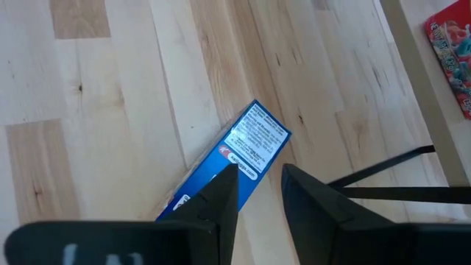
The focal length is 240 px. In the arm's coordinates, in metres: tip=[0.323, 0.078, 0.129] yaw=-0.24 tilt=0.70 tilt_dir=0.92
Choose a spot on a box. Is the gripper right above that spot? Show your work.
Box: at (251, 143)
Going straight down, the gripper lands at: (203, 187)
Offset right in the picture ≈ 0.021 m
Offset up in the picture ≈ 0.030 m
Picture right, in the arm's axes = (cos(yaw), sin(yaw)) = (cos(-0.24), sin(-0.24)) = (0.971, -0.238)
Picture up, in the arm's axes = (-sin(yaw), cos(yaw)) = (0.238, 0.971)
Move = offset right × picture right + offset up × picture up = 0.021 × (0.971, -0.238) + 0.030 × (0.238, 0.971) = (0.028, 0.024) m
Goal = tip + move = (0.323, 0.078) + (0.028, 0.024) = (0.351, 0.102) m
Length of the move = √(0.028² + 0.024²) = 0.037 m
Lined up (within 0.02 m)? 0.037 ≥ 0.02, so no
